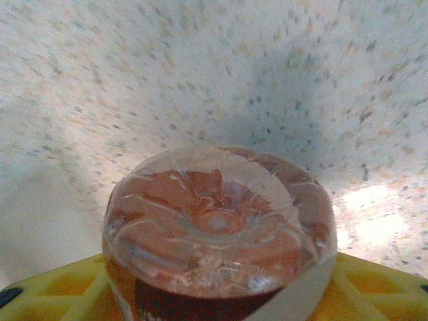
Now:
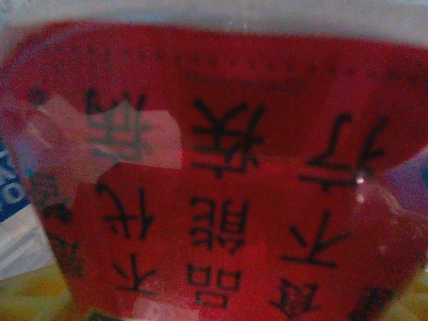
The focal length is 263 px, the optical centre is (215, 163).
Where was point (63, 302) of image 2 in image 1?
on the gripper
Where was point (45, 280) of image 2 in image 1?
on the gripper
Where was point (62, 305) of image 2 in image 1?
on the gripper
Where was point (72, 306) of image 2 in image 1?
on the gripper
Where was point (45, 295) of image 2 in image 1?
on the gripper
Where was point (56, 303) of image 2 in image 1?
on the gripper
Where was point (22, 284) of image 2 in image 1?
on the gripper
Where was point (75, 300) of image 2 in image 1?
on the gripper
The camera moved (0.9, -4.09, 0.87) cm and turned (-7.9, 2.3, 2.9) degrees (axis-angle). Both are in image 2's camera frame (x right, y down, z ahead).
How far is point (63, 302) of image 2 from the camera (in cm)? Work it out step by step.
Match in image 1: it moves with the camera, so can't triangulate
Depth by eye ~ 5.8 cm
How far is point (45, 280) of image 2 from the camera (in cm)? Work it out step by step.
Match in image 1: it moves with the camera, so can't triangulate
Depth by eye ~ 6.9 cm
